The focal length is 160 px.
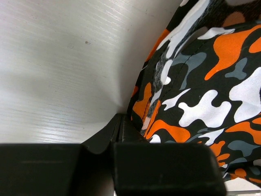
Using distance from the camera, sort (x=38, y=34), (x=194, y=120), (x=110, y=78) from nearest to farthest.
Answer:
(x=38, y=34) → (x=110, y=78) → (x=194, y=120)

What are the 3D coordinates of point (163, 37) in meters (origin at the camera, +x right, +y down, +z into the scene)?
(0.022, -0.037, 0.095)

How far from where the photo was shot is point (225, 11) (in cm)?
9.0

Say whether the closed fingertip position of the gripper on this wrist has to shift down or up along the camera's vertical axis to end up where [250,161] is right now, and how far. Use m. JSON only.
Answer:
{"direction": "down", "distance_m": 0.062}

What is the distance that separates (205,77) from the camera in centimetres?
12.0

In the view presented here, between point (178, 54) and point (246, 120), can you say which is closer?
point (178, 54)

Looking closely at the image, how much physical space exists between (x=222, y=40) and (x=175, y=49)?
0.106ft

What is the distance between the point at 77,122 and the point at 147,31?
9.4 centimetres

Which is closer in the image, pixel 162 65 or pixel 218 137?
pixel 162 65

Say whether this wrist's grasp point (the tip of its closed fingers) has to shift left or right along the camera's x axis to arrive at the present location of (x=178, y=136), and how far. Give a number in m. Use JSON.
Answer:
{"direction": "right", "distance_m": 0.055}

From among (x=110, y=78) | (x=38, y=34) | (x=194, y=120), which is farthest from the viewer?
(x=194, y=120)

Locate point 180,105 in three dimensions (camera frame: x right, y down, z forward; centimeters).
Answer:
(4.5, 0.5, 13.4)

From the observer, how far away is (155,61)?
0.102m

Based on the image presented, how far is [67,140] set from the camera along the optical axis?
6.16 inches

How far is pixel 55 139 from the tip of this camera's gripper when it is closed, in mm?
67

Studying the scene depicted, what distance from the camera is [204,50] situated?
0.349ft

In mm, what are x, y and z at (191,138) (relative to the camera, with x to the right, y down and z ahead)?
(65, 39, 160)

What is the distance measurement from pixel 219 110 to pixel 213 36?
7.1 cm

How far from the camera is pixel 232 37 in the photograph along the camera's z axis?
0.102m

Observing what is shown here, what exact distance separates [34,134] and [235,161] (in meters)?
0.233

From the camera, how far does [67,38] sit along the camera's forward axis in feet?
0.292

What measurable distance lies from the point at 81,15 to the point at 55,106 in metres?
0.071

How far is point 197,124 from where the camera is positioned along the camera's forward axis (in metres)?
0.150

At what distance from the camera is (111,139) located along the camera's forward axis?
3.38 inches

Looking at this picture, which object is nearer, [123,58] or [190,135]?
[123,58]

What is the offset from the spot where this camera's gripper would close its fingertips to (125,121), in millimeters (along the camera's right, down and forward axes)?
(4, 0, -31)
